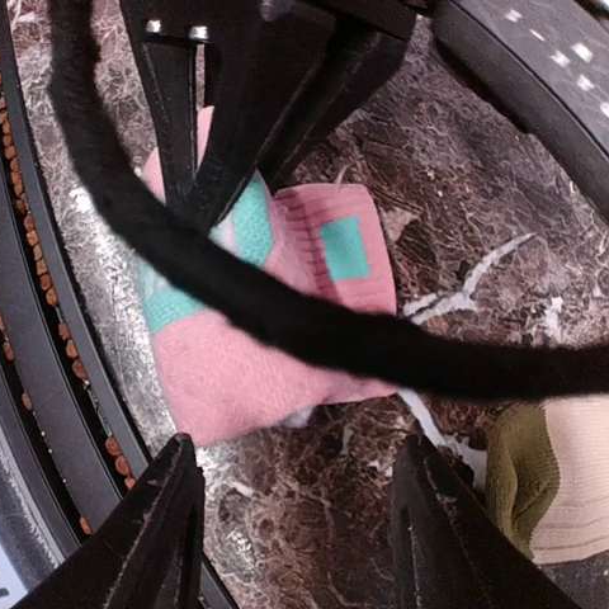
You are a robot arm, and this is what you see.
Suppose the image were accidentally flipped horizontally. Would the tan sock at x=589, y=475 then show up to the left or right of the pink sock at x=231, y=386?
left
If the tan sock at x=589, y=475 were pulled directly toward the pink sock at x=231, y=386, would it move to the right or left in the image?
left
